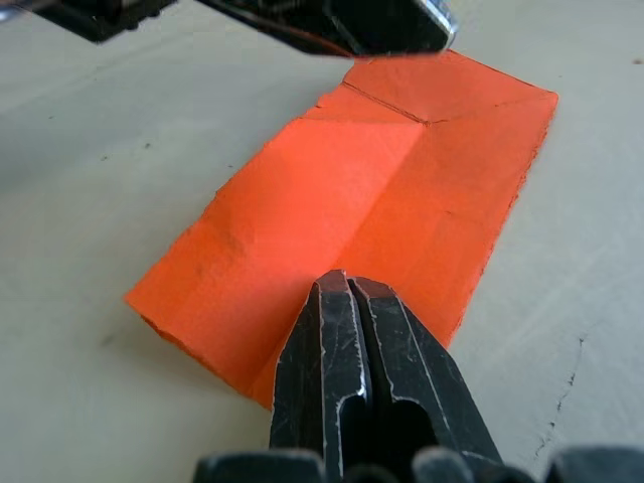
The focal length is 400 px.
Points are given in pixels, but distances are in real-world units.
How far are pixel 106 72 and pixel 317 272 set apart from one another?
0.158 meters

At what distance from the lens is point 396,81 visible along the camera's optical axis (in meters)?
0.156

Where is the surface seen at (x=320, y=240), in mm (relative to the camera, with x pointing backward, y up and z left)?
(-114, -1, 0)

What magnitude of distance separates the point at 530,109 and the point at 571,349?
0.303 feet

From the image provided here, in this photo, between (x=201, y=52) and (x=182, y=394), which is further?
(x=201, y=52)

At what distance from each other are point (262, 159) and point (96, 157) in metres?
0.073

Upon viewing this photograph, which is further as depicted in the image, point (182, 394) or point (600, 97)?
point (600, 97)

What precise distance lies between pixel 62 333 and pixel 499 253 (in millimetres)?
123

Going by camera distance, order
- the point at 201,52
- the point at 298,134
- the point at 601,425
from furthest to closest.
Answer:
the point at 201,52 → the point at 298,134 → the point at 601,425

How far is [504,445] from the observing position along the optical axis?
8.1cm

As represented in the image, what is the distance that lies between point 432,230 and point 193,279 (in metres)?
0.068

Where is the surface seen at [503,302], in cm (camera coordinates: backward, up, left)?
(-10.0, -1.6, -4.7)

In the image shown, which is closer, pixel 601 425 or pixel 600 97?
pixel 601 425

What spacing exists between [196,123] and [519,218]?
0.406 ft

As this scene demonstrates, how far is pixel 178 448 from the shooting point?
8.6 centimetres

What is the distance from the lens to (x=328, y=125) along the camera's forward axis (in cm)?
14.0

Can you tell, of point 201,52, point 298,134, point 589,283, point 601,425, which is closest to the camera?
point 601,425

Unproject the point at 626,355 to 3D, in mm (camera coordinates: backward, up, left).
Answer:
(-90, -27, -70)

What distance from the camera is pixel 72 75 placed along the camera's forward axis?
188 mm

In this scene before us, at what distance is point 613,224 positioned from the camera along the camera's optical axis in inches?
4.40

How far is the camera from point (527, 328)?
9.5 cm

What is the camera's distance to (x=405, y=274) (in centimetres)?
10.7

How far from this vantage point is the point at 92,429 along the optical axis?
0.297ft
